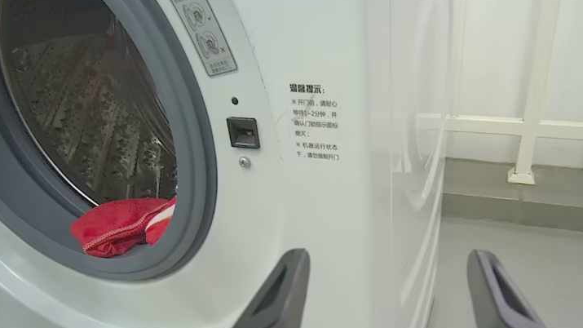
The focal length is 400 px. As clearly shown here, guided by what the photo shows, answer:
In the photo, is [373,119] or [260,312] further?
[373,119]

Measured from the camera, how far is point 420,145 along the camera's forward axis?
38.0 cm

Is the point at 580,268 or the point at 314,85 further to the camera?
the point at 580,268

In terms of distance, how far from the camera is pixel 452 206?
95.7cm

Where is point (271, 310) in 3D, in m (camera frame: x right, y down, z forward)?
(-0.004, 0.029, 0.079)

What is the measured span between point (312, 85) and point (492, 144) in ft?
3.065

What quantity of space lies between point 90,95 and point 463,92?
2.635 feet

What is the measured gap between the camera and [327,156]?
0.811ft

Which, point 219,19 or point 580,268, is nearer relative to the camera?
point 219,19

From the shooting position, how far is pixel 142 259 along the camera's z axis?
0.398 m

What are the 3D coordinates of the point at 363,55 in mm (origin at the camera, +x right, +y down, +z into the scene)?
(38, -58, 216)

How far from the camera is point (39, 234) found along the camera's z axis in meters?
0.460

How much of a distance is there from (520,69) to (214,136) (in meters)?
0.874

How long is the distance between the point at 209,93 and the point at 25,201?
12.00 inches

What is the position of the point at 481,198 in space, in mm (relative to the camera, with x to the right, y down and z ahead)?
(468, 84, 921)

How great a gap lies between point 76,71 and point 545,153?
1.065 metres

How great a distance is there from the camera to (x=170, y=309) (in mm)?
418

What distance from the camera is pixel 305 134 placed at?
248 millimetres

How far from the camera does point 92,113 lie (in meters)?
0.667

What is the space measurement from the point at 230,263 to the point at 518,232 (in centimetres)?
81.2

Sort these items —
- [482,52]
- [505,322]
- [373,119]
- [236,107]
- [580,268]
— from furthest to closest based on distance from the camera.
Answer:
[482,52], [580,268], [236,107], [373,119], [505,322]

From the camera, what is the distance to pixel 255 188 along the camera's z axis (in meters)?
0.306

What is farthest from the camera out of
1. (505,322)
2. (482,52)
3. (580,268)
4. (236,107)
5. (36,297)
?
(482,52)
